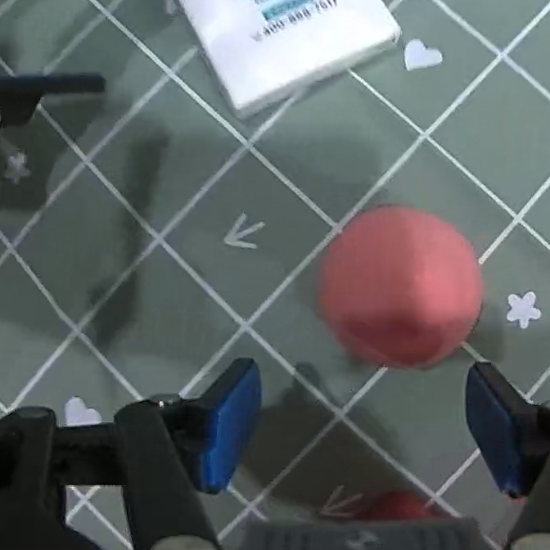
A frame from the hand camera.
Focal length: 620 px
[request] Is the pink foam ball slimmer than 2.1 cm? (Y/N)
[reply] N
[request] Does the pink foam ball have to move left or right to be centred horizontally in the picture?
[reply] left
